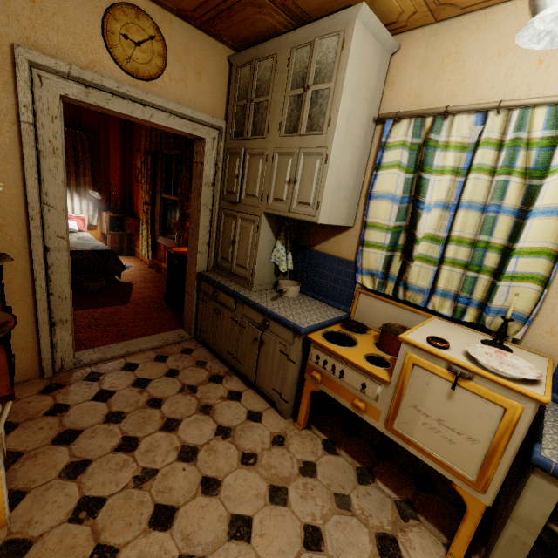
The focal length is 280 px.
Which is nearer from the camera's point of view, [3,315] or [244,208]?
[3,315]

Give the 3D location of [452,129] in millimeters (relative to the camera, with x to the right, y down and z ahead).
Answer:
(1089, -936, 1746)

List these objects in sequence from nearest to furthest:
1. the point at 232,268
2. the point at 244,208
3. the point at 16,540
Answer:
the point at 16,540 < the point at 244,208 < the point at 232,268

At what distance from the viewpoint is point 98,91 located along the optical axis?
6.57 feet

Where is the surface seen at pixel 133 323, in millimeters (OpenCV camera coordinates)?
(-1746, 530, 3355)

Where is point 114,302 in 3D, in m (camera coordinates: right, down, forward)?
(-2.26, 0.32, 3.83)

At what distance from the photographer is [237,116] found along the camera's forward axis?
2566mm

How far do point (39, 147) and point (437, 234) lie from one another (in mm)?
2743

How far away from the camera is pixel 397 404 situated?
1.57 meters

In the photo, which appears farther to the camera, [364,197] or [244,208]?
[244,208]

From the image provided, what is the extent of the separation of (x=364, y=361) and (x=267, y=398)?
3.52 feet

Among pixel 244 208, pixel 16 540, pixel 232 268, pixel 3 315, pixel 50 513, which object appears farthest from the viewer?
pixel 232 268

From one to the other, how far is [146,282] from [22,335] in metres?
2.70

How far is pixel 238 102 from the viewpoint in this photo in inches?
99.3

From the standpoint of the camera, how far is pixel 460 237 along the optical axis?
5.81 feet

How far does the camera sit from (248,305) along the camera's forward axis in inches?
93.9

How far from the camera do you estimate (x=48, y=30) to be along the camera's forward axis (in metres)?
1.75

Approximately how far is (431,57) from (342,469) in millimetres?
2832

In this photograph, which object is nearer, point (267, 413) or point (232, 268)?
point (267, 413)

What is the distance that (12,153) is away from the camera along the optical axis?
1.80 meters

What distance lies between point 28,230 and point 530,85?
10.7 ft

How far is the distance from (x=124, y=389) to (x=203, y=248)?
1.48 m

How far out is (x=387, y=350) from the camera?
191 cm
